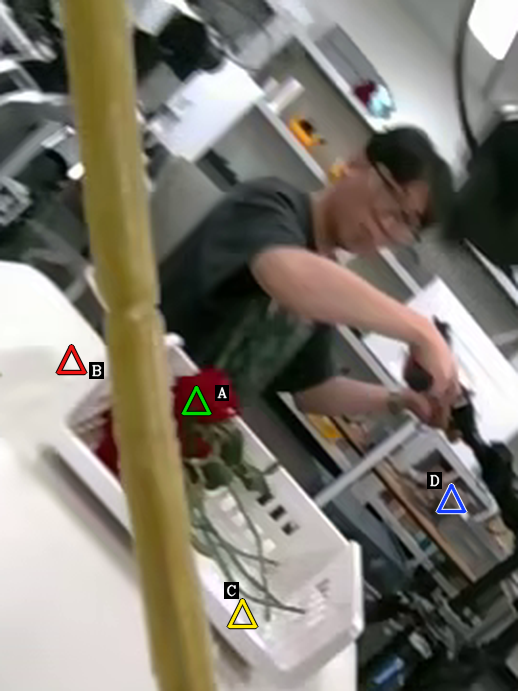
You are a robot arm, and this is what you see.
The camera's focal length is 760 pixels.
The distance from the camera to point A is 827 millimetres.
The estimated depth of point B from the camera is 942 millimetres.
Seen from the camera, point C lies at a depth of 788 millimetres.
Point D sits 3273 millimetres from the camera.
